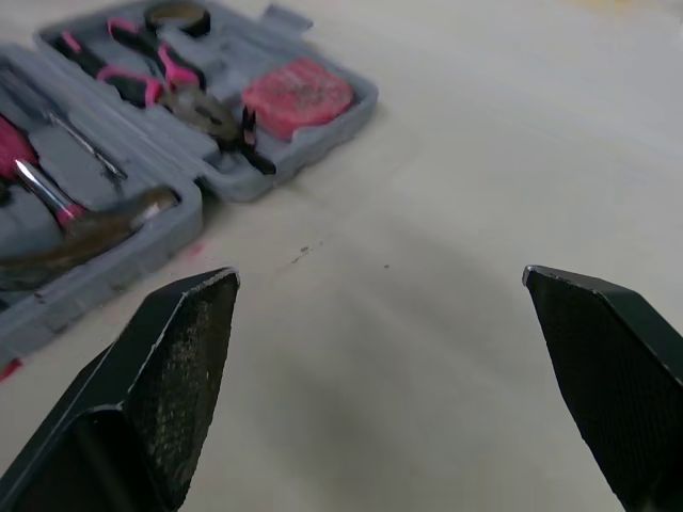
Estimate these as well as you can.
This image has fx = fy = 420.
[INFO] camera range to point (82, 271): 0.16 m.
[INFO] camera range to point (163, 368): 0.06 m.
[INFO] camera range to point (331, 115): 0.23 m.
